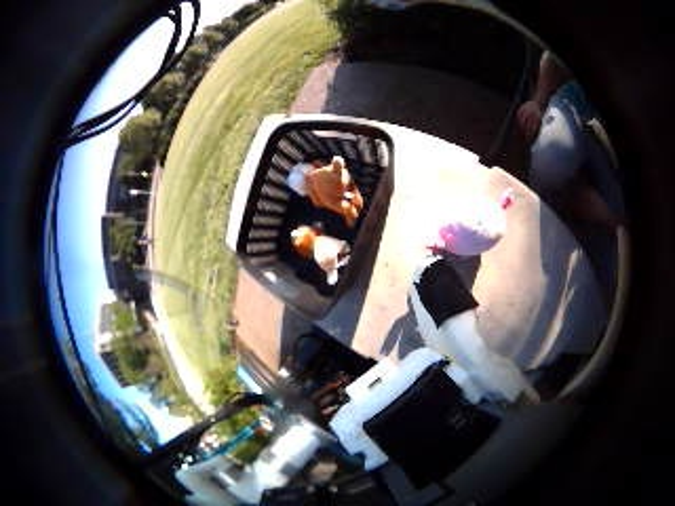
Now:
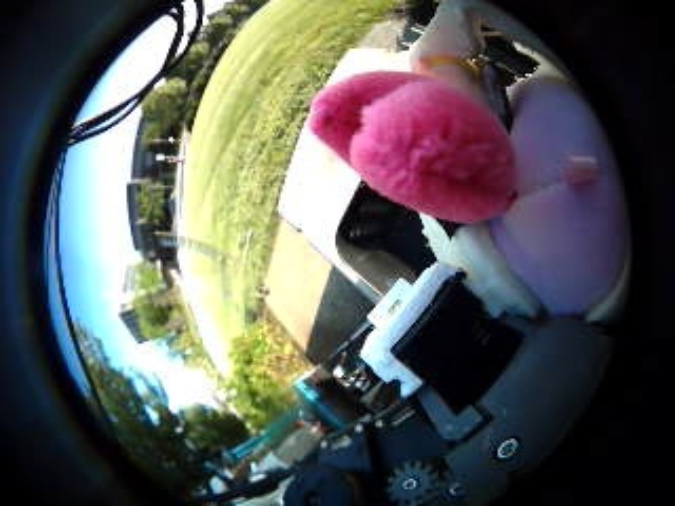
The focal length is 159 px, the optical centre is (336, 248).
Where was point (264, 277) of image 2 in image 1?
[233, 308]
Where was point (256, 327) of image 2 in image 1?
[229, 359]
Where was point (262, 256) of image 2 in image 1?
[229, 288]
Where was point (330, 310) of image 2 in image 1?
[291, 332]
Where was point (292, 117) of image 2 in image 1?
hidden
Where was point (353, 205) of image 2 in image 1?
[242, 232]
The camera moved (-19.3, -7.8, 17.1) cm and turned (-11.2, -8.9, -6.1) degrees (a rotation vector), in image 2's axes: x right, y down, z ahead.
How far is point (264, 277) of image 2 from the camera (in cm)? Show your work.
Match in image 1: (233, 308)
Lens distortion: too large to triangulate
Depth: about 180.1 cm
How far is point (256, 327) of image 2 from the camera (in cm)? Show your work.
Match in image 1: (229, 359)
Lens distortion: too large to triangulate
Depth: about 183.0 cm
